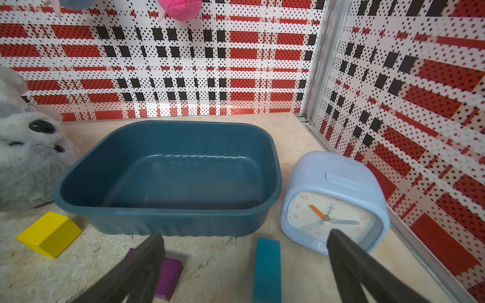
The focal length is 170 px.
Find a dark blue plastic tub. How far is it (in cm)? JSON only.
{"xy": [170, 178], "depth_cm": 27.1}
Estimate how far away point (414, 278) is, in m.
0.181
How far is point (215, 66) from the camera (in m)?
0.444
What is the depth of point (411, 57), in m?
0.267
